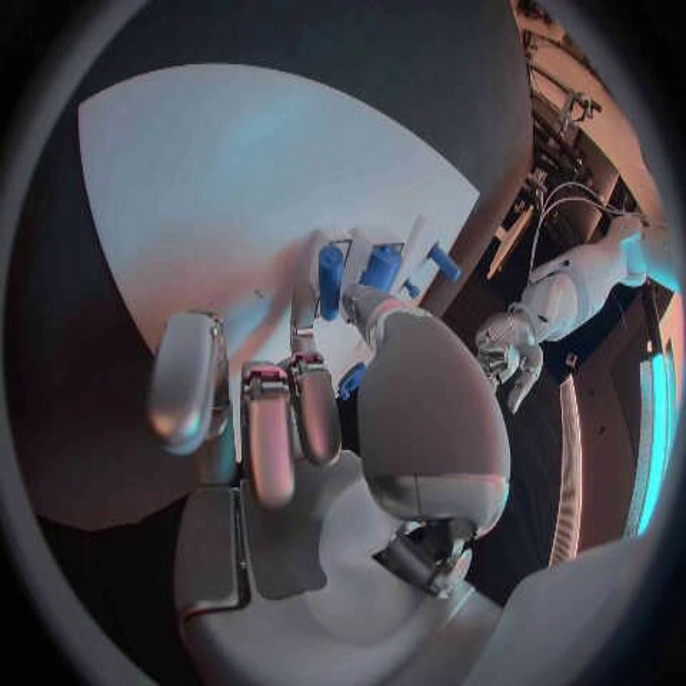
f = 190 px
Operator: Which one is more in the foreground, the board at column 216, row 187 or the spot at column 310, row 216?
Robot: the board at column 216, row 187
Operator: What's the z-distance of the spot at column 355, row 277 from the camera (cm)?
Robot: 14.4 cm
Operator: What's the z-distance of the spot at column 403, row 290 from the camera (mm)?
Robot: 246 mm
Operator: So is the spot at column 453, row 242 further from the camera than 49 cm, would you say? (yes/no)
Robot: no
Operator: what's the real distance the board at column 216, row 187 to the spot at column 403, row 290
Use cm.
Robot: 23.1 cm
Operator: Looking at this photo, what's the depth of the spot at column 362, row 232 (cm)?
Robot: 13.2 cm
